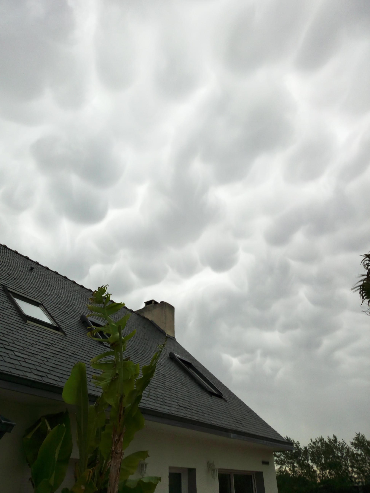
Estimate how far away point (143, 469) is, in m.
6.141
